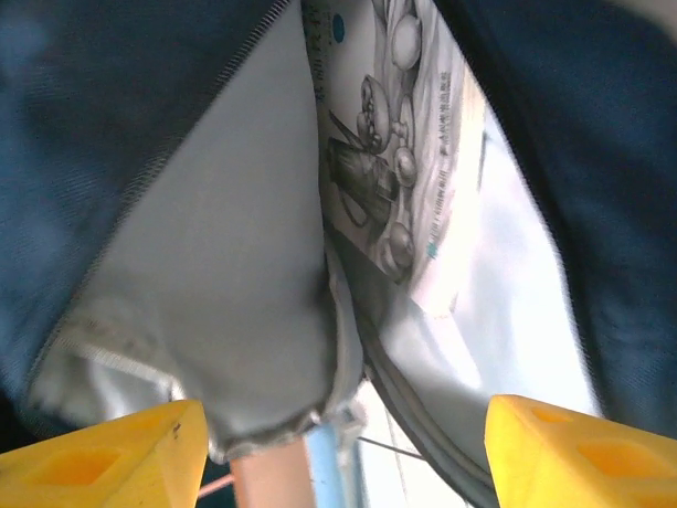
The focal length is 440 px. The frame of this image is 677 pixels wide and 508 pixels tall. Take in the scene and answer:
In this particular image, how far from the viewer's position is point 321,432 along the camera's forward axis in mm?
514

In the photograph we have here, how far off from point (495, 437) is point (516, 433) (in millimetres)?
11

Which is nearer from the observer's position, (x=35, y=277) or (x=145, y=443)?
(x=145, y=443)

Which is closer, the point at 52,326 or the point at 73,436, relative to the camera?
the point at 73,436

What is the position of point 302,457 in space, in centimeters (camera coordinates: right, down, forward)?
(-6.4, 35.5, 75.2)

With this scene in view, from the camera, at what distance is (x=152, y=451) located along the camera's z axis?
0.069m

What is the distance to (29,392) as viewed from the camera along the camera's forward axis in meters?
0.165

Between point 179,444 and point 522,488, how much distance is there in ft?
0.203

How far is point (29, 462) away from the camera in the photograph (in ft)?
0.212

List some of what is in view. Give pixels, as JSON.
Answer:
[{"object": "white printed book", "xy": [391, 155]}]

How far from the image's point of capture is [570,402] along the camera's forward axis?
20.7 cm

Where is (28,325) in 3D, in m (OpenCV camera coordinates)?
(-0.115, 0.026, 0.159)

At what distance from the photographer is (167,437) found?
7.4 centimetres

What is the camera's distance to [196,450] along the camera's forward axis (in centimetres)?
8.7

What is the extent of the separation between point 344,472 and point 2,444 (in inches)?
16.29

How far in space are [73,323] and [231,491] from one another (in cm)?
65.5

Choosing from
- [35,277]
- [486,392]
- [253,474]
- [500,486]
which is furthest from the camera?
[253,474]

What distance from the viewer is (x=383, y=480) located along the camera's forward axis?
469mm
